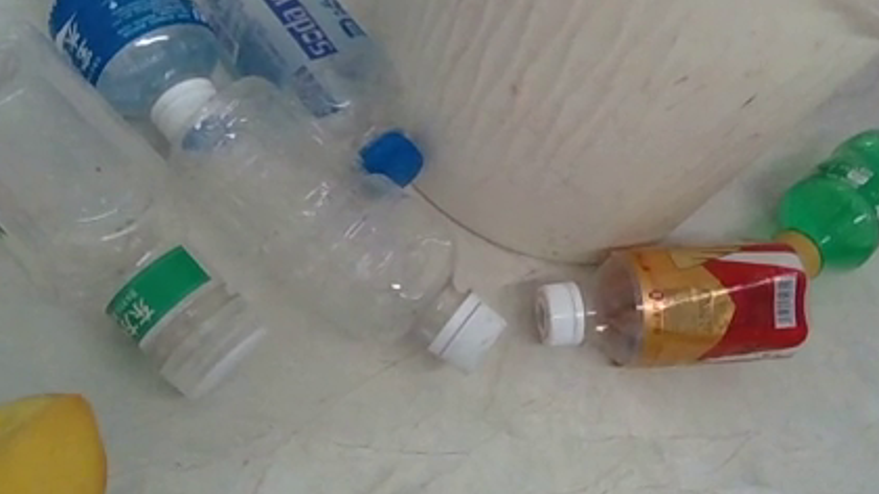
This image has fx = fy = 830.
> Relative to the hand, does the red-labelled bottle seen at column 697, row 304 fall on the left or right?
right
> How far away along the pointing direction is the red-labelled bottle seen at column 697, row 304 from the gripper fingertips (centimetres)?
24.6
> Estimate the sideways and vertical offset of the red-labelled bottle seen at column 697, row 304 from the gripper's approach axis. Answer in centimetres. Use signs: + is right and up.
[9.2, -17.5]
